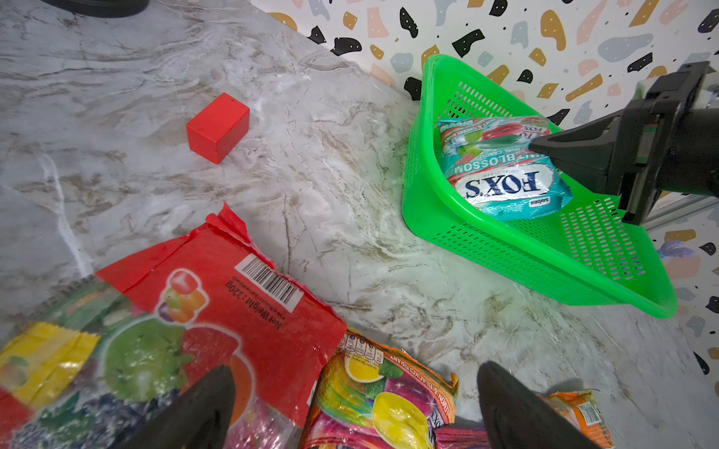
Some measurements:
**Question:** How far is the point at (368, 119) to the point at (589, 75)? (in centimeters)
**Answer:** 38.2 cm.

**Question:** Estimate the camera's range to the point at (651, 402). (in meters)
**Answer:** 0.352 m.

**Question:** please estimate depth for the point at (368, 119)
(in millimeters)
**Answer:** 367 mm.

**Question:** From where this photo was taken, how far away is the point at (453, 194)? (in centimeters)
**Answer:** 21.2 cm.

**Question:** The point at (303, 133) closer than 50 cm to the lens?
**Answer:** Yes.

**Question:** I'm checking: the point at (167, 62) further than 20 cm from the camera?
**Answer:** Yes.

